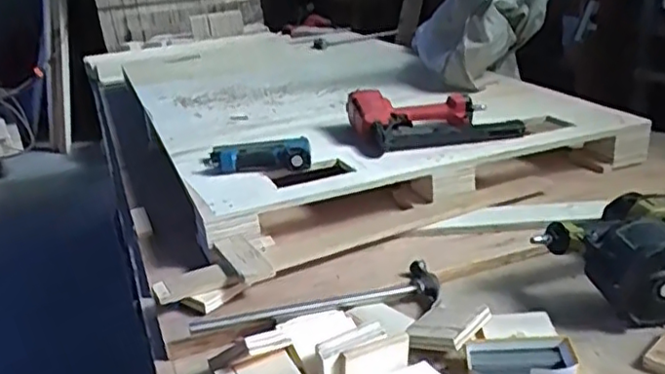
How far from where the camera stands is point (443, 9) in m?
1.696

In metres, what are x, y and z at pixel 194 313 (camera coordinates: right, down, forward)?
(-0.195, 0.178, 0.922)

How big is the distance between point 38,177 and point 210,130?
54.61 inches

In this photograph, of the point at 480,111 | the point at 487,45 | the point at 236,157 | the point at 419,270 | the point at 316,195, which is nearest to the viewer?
the point at 419,270

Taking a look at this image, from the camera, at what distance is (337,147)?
4.231 ft

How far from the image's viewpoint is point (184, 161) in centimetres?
126.2

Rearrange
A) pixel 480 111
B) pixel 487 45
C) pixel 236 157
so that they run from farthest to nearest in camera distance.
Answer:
1. pixel 487 45
2. pixel 480 111
3. pixel 236 157

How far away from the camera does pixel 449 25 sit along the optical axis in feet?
5.421

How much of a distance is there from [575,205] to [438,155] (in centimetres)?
25.0

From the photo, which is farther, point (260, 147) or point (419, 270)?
point (260, 147)

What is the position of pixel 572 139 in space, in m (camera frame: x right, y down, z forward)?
(0.457, -0.090, 1.241)

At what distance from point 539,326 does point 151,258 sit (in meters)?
0.663

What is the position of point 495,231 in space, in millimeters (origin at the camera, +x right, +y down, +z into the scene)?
(270, 73, 1079)

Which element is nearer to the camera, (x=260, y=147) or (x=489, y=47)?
(x=260, y=147)

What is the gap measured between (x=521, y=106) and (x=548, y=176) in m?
0.199

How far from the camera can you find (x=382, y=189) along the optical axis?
1.183 m

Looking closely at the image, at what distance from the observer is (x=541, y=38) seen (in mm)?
2576

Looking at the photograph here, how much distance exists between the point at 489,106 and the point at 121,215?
0.791 meters

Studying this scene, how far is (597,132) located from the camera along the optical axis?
1.245 meters

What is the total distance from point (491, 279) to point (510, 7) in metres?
0.865

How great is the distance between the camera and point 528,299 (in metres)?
0.921

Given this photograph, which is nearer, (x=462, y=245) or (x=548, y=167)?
(x=462, y=245)

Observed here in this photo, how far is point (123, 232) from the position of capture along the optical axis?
1284 mm
